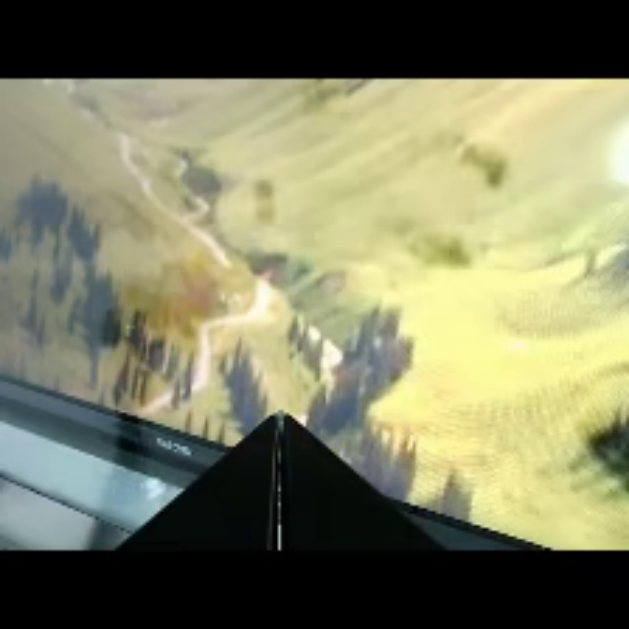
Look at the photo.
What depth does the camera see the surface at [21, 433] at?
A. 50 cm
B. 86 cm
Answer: A
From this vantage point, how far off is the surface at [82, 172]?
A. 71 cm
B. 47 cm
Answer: B
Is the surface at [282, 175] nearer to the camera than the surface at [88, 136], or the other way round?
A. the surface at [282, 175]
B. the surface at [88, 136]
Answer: A
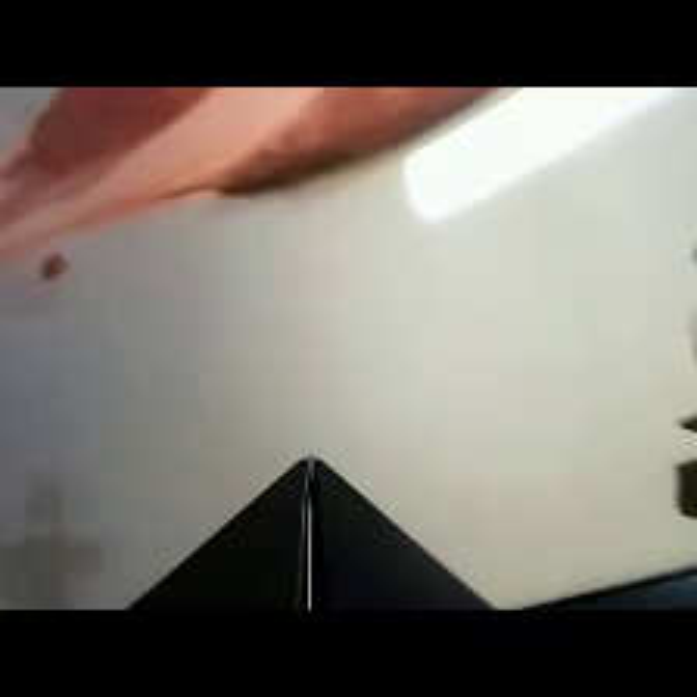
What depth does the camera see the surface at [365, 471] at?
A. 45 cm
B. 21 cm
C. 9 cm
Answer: A
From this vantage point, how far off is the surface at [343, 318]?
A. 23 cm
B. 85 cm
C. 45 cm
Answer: C
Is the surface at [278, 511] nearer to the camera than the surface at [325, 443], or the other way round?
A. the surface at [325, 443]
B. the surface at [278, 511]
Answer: B
